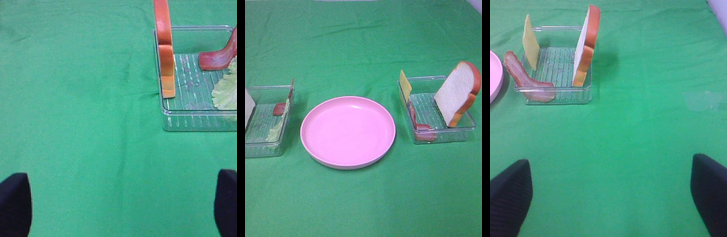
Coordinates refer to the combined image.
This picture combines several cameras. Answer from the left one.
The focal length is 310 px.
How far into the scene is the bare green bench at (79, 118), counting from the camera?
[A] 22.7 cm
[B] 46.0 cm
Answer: [B]
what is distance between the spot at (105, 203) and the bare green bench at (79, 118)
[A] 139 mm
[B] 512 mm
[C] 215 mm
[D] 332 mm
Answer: [A]
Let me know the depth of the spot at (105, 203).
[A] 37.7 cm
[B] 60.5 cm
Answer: [A]
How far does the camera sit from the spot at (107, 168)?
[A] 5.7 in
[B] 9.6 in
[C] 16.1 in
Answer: [C]
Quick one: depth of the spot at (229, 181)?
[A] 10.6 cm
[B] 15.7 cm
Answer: [A]
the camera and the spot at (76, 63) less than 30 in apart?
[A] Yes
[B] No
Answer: [A]
